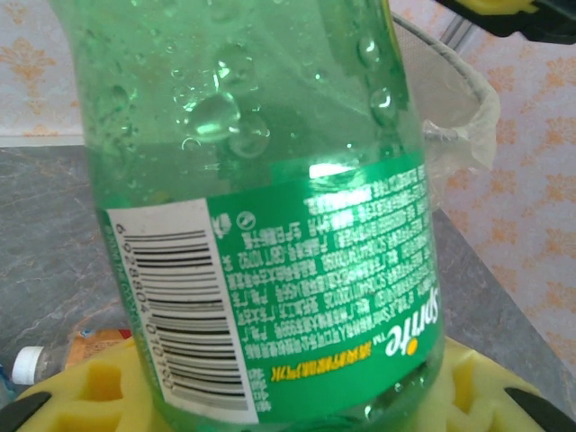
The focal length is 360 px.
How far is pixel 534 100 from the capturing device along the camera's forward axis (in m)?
0.602

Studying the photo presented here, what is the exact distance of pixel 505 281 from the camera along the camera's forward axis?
0.684 meters

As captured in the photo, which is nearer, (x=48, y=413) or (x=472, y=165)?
(x=48, y=413)

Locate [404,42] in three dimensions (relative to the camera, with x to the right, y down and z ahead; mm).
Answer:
(149, -215, 434)

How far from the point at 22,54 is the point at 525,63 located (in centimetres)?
76.0

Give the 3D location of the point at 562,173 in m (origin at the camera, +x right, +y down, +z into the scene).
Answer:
(0.464, -0.072, 0.582)

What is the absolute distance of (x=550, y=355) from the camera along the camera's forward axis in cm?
56.0

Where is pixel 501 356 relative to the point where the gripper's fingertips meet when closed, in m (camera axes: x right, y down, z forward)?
(0.325, 0.175, 0.431)

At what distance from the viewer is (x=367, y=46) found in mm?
60

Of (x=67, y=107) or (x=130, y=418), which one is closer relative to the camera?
(x=130, y=418)

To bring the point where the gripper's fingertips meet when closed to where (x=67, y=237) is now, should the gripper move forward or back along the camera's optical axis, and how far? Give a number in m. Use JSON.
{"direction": "forward", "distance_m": 0.320}

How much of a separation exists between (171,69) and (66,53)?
0.504 meters

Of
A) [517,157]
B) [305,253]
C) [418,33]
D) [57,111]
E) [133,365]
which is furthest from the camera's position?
[517,157]

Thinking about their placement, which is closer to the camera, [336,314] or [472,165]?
[336,314]

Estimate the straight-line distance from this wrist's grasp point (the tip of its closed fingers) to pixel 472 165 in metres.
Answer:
0.273

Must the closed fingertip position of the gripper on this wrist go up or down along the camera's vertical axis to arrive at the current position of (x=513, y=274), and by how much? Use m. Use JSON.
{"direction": "down", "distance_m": 0.076}

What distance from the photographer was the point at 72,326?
358 mm

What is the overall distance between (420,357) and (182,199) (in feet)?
0.157

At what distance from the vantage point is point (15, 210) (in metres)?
0.413

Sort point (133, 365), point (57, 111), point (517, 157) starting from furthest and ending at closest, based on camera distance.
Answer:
1. point (517, 157)
2. point (57, 111)
3. point (133, 365)

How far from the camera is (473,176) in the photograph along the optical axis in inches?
28.04

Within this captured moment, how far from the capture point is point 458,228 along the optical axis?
755 mm

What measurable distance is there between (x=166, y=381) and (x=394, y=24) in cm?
48.6

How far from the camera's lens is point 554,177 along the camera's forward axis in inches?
23.31

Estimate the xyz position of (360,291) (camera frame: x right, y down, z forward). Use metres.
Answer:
(0.012, 0.011, 0.053)

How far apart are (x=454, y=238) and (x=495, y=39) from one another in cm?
37.1

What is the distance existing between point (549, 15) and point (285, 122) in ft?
0.388
